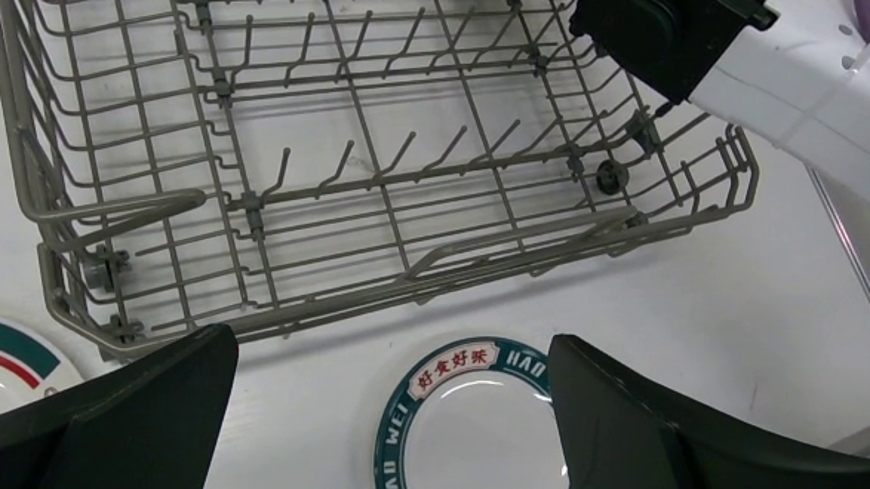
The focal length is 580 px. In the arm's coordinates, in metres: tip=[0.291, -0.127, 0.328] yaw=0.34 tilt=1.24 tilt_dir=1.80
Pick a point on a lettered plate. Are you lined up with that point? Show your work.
Lettered plate: pixel (479, 464)
Going straight down, the gripper lands at: (272, 434)
Error right in the image: about 0.164 m
Error up in the image: about -0.018 m
Image right, in the arm's axes = (cos(yaw), sin(yaw)) = (cos(0.34), sin(0.34)) = (0.943, 0.333)
Image up, in the arm's axes = (-sin(yaw), cos(yaw)) = (-0.333, 0.943)
Move = error right * image right + error up * image up = 0.164 * (0.943, 0.333) + (-0.018) * (-0.333, 0.943) = (0.161, 0.038) m
Target = tip + move = (0.291, -0.127) + (0.161, 0.038) = (0.452, -0.089) m
Length of the move = sqrt(0.161^2 + 0.038^2) = 0.165 m
Lined up (within 0.02 m)? 0.165 >= 0.02, so no
